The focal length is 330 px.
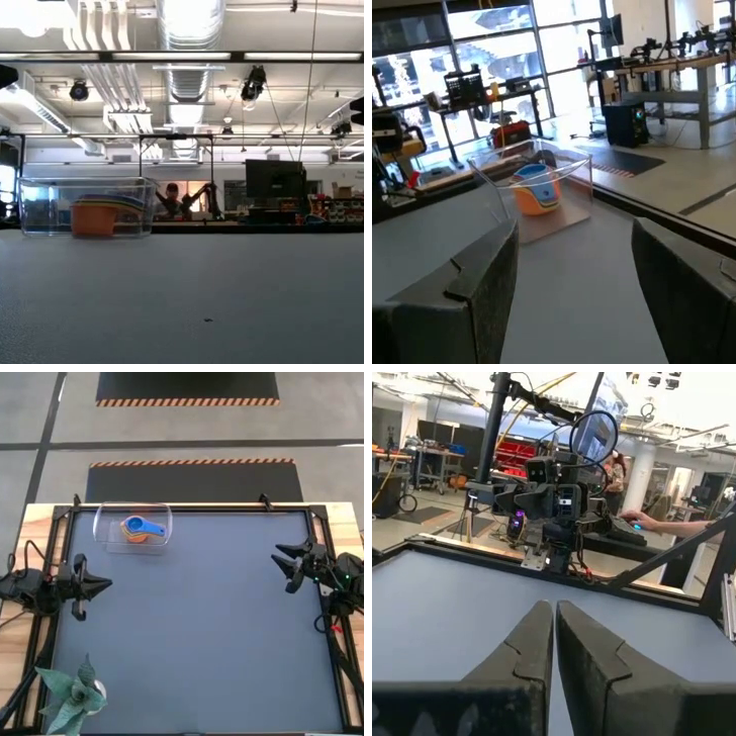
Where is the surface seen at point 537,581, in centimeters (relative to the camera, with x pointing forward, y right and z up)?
(74.0, -3.9, -6.0)

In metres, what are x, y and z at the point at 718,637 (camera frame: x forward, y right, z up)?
(0.665, 0.319, -0.163)

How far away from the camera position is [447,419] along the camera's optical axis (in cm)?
483.6

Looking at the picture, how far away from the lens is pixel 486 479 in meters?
1.195

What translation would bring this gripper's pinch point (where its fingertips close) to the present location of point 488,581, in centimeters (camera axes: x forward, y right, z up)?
(56.4, -13.7, -3.6)

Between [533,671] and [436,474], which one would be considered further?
[436,474]

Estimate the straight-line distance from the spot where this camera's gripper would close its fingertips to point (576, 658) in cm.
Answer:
3.3

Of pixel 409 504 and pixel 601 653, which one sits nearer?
pixel 601 653

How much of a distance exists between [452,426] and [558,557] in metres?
4.845

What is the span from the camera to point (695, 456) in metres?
4.315

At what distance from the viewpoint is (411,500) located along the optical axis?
4.830 m

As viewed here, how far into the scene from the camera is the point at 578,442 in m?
1.059

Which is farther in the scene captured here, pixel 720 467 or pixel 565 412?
pixel 720 467

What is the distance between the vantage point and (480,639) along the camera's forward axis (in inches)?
17.87

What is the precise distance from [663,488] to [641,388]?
1.260 m

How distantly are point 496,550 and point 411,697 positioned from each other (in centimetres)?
83.7

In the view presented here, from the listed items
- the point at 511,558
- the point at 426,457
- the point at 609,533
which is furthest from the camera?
the point at 426,457

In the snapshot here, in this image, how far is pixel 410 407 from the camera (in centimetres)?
473.2

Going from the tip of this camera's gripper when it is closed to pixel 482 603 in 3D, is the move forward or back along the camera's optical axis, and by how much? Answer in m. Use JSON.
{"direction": "forward", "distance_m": 0.457}

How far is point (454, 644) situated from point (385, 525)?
3.859m

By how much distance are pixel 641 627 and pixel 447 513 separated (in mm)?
4650

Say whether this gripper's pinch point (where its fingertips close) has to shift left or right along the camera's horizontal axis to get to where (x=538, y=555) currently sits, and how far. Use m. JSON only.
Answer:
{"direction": "left", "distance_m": 0.042}

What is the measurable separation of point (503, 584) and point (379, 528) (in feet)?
11.448

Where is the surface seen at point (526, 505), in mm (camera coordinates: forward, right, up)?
(568, -50, 83)

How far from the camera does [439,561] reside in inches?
28.39

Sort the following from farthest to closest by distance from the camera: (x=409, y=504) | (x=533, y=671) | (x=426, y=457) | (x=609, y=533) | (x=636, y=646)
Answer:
(x=426, y=457) → (x=409, y=504) → (x=609, y=533) → (x=636, y=646) → (x=533, y=671)

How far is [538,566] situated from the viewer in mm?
776
